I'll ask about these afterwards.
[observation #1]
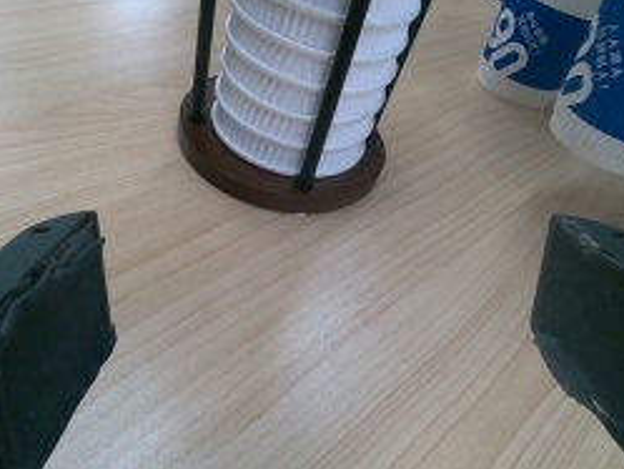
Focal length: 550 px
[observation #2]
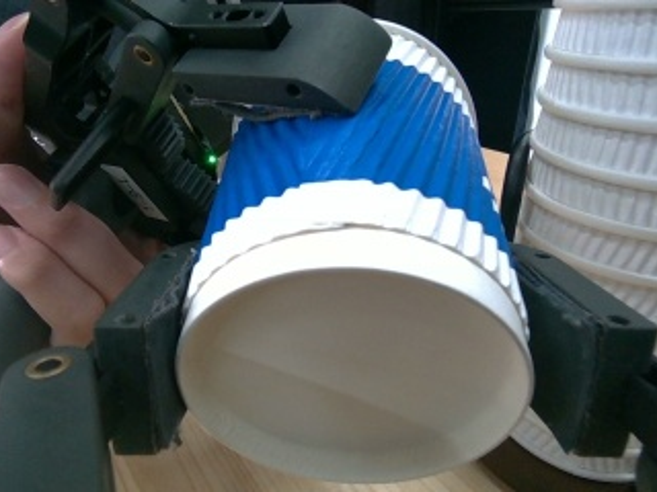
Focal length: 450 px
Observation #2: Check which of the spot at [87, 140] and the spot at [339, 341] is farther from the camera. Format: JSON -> {"value": "spot at [87, 140]"}
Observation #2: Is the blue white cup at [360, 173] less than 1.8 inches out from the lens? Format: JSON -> {"value": false}
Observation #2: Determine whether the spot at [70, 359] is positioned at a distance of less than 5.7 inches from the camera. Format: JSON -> {"value": true}
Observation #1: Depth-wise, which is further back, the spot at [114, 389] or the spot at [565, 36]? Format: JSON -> {"value": "spot at [565, 36]"}
